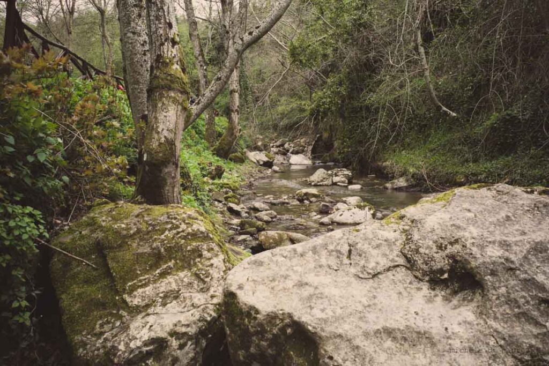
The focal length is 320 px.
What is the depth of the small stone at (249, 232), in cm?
598.0
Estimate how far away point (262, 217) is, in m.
7.12
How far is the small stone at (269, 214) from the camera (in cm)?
737.9
